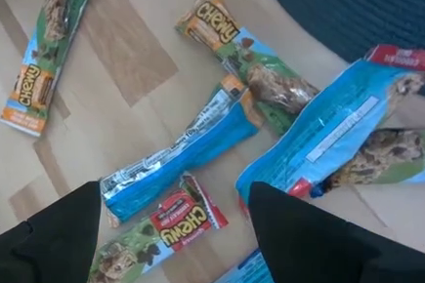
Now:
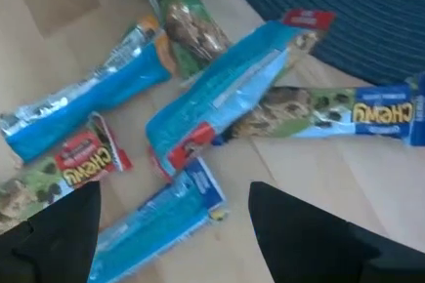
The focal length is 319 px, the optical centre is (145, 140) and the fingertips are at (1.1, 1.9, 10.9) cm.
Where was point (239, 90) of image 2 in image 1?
[337, 143]
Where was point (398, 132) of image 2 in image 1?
out of view
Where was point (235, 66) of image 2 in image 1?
[329, 117]
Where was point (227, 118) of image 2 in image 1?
[327, 171]
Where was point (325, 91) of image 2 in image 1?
out of view
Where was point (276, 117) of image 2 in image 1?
[380, 163]
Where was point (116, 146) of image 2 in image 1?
[210, 204]
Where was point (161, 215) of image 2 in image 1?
[265, 274]
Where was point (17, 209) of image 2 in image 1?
[118, 271]
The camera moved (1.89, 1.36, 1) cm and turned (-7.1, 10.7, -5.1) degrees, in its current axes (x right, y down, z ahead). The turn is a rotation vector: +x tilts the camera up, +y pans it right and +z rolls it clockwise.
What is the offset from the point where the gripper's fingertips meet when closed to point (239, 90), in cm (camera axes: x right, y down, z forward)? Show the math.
Match in image 1: (337, 143)
Lens distortion: small
Without the rotation = (337, 143) rotated by (7.1, -10.7, 5.1) degrees = (265, 118)
Parallax in y = 118 - 90 = 28 px
Pixels from centre = 118 - 140 = -22 px
Depth = (focal length * move down - pixels from centre * move ahead) / parallax = (319 * 1.36 - (-22) * 1) / 28 = (433.84 - (-22)) / 28 = 455.84 / 28 = 16.3 cm
Right of the camera = (x - centre x) * depth / focal length = (239 - 145) * 16.3 / 319 = 4.8 cm
Down from the camera = (y - centre y) * depth / focal length = (90 - 140) * 16.3 / 319 = -2.6 cm
Offset = (right, down, depth) - fingertips = (4.8, -2.6, 16.3) - (1.1, 1.9, 10.9) = (3.7, -4.5, 5.4) cm
Would the fingertips close on that exact spot? no
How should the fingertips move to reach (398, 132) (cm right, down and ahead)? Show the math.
Match in image 1: out of view, so can't triangulate
Depth: about 18.2 cm
Right of the camera: about 14.6 cm
Down from the camera: about -0.5 cm
Offset = (right, down, depth) - fingertips = (14.6, -0.5, 18.2) - (1.1, 1.9, 10.9) = (13.5, -2.4, 7.3) cm
Would the fingertips close on that exact spot? no
